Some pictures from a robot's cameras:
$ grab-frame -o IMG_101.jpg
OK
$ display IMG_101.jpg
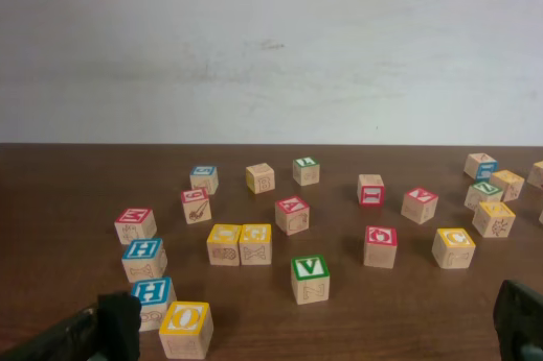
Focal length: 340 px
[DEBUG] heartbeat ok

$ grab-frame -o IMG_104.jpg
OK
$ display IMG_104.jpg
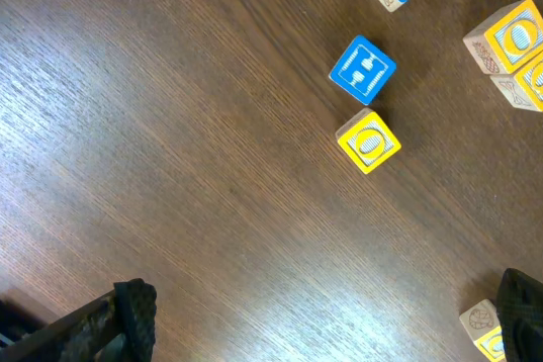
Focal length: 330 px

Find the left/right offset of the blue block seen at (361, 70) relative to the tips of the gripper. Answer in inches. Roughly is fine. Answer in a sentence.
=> The sideways correction needed to align the end effector with the blue block seen at (361, 70) is 1 inch to the right.
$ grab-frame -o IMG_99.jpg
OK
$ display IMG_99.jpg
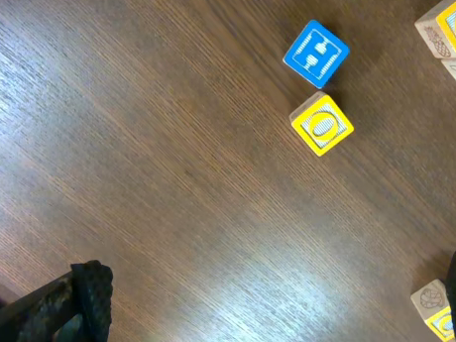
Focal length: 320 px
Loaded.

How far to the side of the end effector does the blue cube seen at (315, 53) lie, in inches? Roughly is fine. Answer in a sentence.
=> The side-to-side move that centers the gripper on the blue cube seen at (315, 53) is 1 inch to the right.
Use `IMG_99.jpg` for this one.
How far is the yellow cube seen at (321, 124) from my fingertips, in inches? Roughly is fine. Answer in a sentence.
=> The gap from the gripper tips to the yellow cube seen at (321, 124) is around 5 inches.
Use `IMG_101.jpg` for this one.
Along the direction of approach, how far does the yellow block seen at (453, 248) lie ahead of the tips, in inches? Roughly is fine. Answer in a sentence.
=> The approach depth from the fingertips to the yellow block seen at (453, 248) is about 8 inches.
